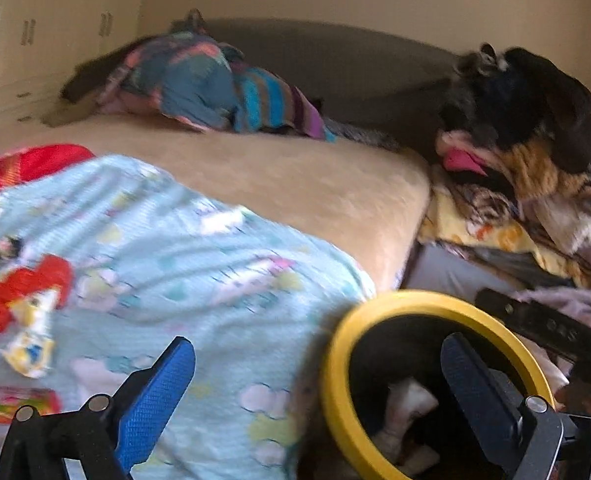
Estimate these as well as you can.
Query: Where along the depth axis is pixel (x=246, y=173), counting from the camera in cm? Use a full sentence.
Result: The camera is separated from pixel (x=246, y=173) by 70.3 centimeters.
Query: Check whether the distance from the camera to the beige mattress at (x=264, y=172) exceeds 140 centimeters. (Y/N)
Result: N
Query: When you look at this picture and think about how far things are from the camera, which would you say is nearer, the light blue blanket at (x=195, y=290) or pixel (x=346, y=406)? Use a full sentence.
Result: Comparing how far the light blue blanket at (x=195, y=290) and pixel (x=346, y=406) are from the camera, the nearer is pixel (x=346, y=406).
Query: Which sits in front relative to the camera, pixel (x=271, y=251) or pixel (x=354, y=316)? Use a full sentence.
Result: Comparing pixel (x=271, y=251) and pixel (x=354, y=316), the smaller distance from the camera belongs to pixel (x=354, y=316).
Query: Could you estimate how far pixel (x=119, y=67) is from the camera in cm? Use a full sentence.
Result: The scene depth at pixel (x=119, y=67) is 108.6 centimeters.
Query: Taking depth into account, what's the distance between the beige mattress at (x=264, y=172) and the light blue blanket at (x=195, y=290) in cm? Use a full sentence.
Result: The light blue blanket at (x=195, y=290) lies at a distance from the beige mattress at (x=264, y=172) of about 46.8 centimeters.
